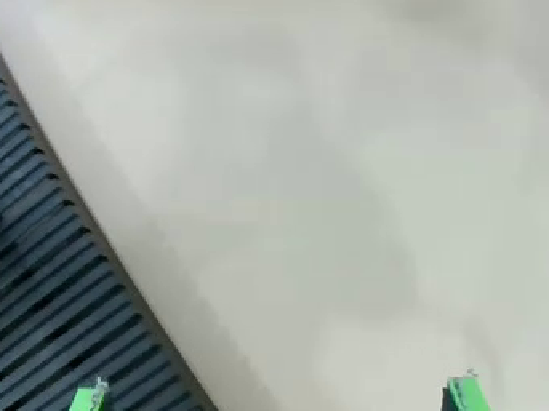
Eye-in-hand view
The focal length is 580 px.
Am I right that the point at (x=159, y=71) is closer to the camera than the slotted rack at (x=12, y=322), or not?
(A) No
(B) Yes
(A)
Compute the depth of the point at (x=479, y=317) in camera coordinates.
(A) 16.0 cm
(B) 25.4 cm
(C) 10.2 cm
(B)
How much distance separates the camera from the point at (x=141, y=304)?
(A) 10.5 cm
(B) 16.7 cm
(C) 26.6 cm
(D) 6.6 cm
(C)
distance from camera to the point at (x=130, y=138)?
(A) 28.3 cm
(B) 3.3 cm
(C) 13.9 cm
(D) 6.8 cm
(A)
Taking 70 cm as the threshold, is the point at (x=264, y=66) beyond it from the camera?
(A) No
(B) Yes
(A)
